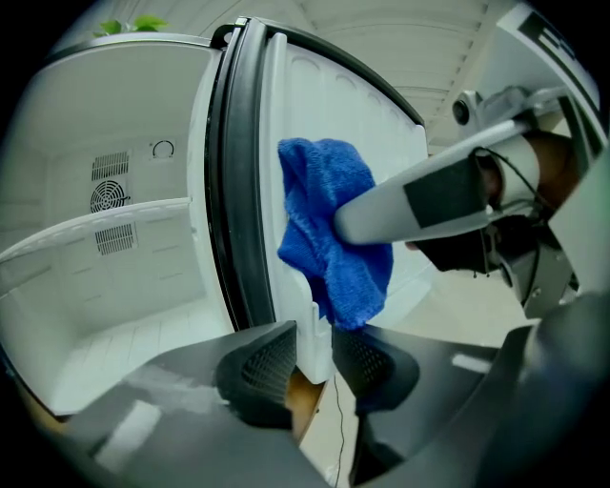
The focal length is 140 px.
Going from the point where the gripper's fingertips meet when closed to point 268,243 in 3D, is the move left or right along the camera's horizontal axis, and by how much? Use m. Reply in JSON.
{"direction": "left", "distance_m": 0.041}

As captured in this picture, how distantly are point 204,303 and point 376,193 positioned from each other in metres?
0.375

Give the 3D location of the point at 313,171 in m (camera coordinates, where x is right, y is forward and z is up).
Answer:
(0.002, 0.084, 0.048)

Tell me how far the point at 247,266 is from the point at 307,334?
0.069 m

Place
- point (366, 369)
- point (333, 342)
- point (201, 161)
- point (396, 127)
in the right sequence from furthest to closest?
point (396, 127), point (201, 161), point (333, 342), point (366, 369)

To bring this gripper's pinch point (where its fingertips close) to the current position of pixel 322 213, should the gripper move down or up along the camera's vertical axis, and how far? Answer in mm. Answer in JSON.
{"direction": "up", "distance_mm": 76}

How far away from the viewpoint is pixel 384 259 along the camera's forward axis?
10.0cm

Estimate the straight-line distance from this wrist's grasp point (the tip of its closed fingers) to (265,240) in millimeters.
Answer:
74

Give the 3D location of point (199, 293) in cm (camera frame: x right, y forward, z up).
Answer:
(-26.1, 28.1, -10.6)

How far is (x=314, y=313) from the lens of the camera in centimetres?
8.7

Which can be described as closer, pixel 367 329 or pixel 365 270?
pixel 367 329

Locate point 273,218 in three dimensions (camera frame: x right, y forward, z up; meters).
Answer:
(-0.028, 0.103, 0.022)

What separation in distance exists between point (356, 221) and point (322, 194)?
27 mm

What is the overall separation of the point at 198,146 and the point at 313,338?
7.81 inches

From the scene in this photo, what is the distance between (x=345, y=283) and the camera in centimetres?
8.8

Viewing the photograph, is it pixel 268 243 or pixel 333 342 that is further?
pixel 268 243

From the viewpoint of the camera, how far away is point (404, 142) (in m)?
0.204

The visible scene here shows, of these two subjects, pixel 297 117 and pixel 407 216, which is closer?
pixel 407 216

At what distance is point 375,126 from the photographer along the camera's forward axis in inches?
6.44

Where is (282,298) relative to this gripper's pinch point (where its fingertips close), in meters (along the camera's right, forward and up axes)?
(-0.031, 0.005, 0.011)

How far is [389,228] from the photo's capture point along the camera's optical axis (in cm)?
7.3

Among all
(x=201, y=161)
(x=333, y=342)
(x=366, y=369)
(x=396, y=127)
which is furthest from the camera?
(x=396, y=127)

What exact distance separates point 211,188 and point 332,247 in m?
0.100

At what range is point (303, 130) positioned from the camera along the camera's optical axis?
0.117 metres

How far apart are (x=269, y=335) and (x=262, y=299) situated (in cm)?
6.1

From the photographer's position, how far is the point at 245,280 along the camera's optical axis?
112 millimetres

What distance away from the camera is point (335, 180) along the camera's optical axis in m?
0.088
